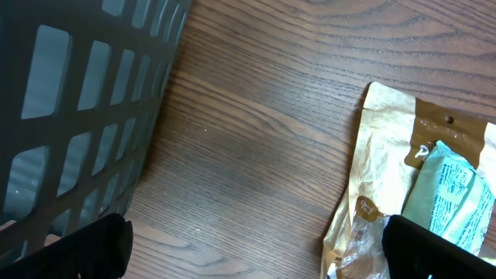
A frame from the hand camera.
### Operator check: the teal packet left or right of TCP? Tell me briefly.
Right for the teal packet.

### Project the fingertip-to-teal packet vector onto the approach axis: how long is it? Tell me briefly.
80 millimetres in the pointing direction.

